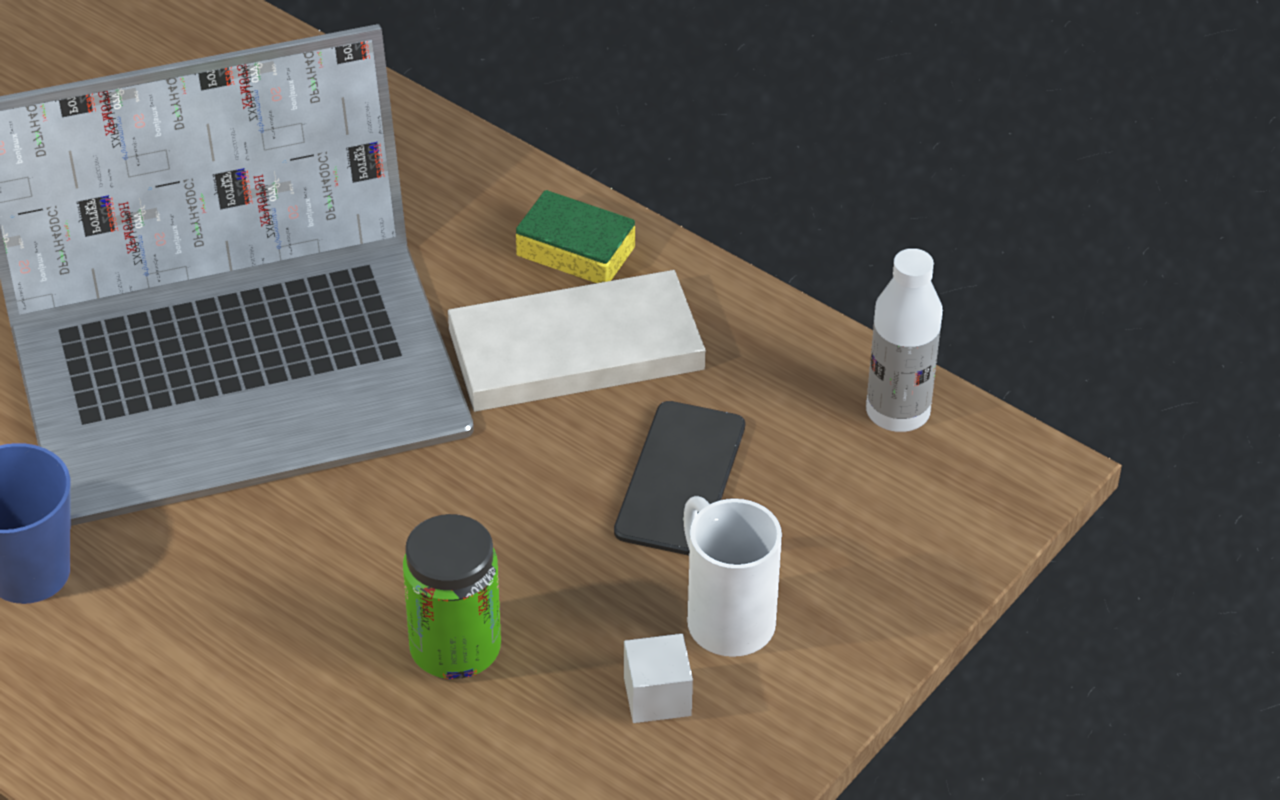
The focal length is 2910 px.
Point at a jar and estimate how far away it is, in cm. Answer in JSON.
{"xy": [452, 596], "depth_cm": 209.3}
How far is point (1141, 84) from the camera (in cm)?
407.0
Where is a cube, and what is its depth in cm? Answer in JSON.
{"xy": [658, 678], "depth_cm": 211.5}
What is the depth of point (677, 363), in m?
2.374
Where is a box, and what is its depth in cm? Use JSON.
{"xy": [575, 340], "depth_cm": 237.7}
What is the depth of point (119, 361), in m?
2.372
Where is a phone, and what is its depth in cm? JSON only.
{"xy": [677, 473], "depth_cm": 229.9}
